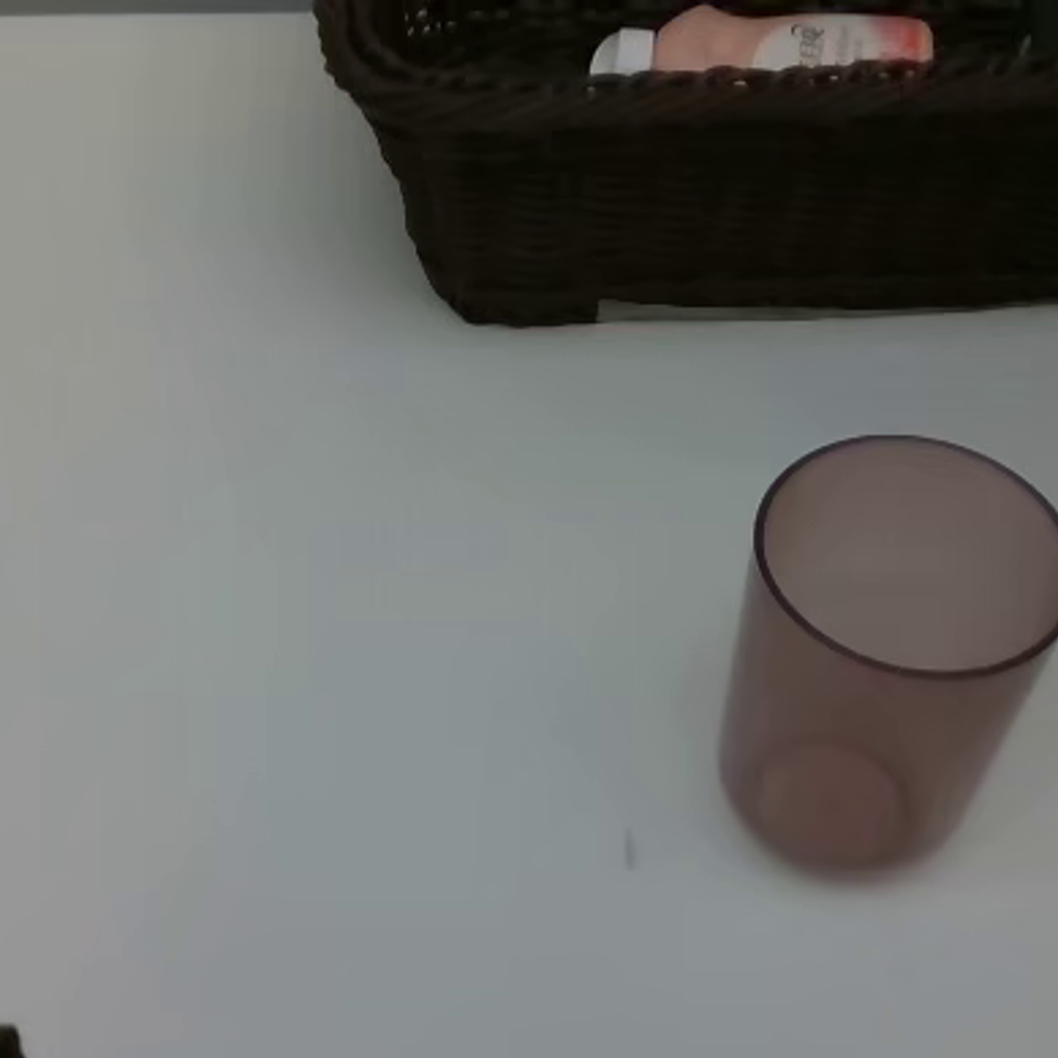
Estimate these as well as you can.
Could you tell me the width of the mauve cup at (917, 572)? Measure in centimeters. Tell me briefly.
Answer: A gripper closing on the mauve cup at (917, 572) needs an opening of about 6.3 centimeters.
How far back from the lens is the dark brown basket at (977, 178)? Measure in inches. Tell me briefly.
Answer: The estimated depth of the dark brown basket at (977, 178) from the camera is 19.3 inches.
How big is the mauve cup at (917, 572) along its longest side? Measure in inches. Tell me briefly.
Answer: The longest measurement of the mauve cup at (917, 572) is around 4.0 inches.
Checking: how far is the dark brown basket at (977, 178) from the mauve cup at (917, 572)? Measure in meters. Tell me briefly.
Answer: From the dark brown basket at (977, 178) to the mauve cup at (917, 572) it is 0.164 meters.
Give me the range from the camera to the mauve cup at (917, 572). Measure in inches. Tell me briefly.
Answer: The camera is separated from the mauve cup at (917, 572) by 15.3 inches.
